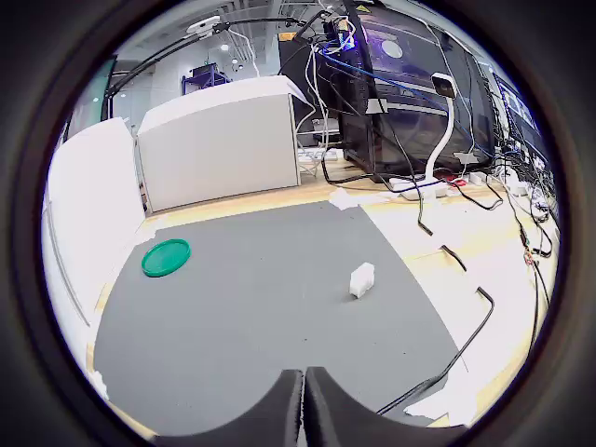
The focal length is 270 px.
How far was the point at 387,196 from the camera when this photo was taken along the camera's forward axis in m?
0.43

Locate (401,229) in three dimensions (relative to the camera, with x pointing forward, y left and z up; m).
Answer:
(0.330, -0.134, 0.002)

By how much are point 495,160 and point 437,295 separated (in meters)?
0.58

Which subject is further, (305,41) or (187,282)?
(305,41)

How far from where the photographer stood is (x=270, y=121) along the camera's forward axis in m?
0.44

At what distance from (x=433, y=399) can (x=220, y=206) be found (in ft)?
1.52

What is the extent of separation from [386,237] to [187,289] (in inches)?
9.76

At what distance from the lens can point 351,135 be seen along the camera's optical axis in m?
0.56

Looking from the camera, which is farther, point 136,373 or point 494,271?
point 494,271

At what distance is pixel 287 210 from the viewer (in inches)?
16.31

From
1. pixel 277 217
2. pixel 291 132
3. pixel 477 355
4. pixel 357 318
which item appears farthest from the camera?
pixel 291 132

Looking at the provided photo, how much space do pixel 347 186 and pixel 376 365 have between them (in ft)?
1.21

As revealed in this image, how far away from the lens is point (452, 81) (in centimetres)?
29.4

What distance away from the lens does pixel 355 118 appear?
50.5 centimetres

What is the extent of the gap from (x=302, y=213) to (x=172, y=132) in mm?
304

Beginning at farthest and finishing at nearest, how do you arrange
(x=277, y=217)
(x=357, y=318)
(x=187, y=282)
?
(x=277, y=217), (x=187, y=282), (x=357, y=318)

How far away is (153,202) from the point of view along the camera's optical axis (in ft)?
1.59

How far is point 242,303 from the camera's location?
0.24 metres

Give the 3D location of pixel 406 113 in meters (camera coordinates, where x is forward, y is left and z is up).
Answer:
(0.422, -0.207, 0.232)

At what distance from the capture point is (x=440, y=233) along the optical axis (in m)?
0.31

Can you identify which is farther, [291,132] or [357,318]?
[291,132]

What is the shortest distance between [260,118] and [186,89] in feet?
14.29

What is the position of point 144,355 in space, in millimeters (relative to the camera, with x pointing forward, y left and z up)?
(172, 152, -122)
